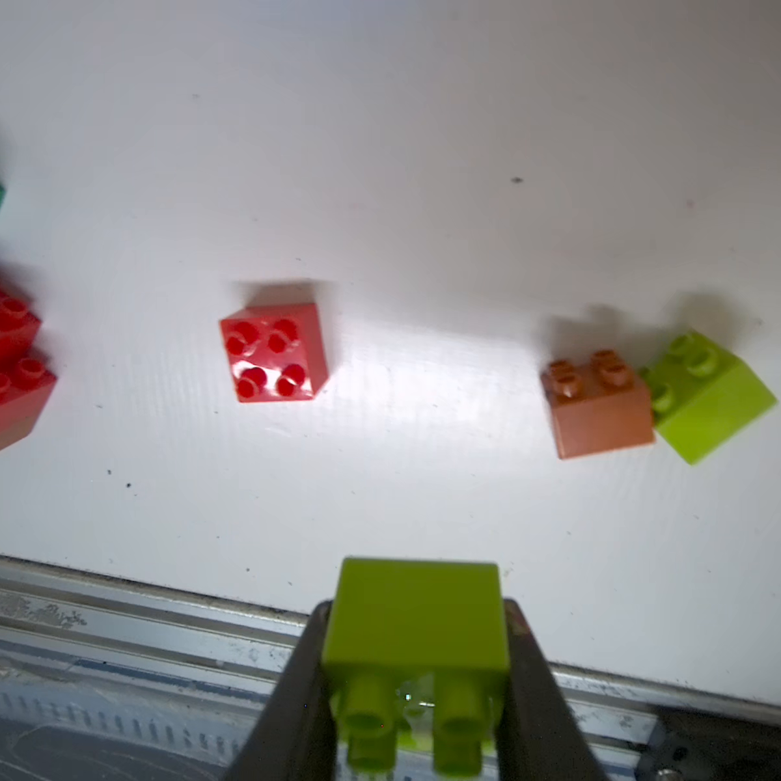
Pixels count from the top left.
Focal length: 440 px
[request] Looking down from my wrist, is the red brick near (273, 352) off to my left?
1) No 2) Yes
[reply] 2
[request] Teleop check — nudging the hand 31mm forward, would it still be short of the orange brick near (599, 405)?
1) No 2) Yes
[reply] 2
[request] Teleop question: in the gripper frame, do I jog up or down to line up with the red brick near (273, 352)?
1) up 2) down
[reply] 1
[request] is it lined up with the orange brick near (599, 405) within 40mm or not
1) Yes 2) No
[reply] 2
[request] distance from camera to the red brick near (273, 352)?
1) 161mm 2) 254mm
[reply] 1
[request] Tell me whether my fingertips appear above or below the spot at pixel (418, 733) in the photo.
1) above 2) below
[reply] 1
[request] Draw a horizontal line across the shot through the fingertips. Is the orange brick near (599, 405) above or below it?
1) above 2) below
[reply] 1
